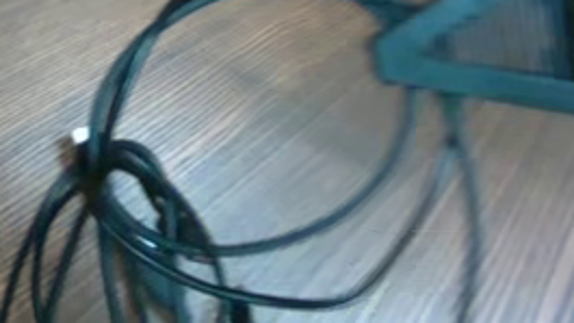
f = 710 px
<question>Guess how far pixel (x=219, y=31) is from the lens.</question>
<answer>15.4 inches</answer>
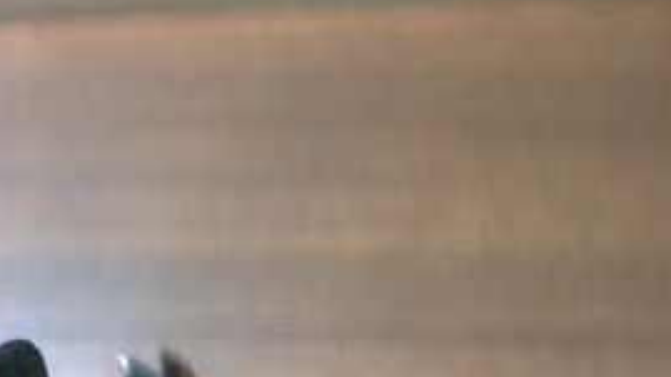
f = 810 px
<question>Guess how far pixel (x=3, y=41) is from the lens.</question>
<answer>23.2 inches</answer>
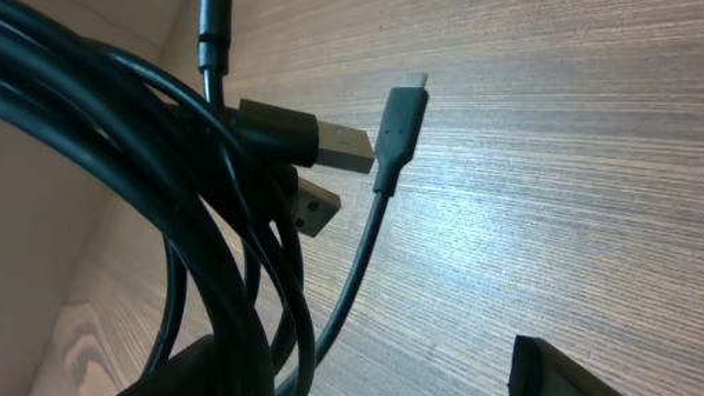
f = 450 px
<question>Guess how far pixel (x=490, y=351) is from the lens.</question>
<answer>9.6 inches</answer>
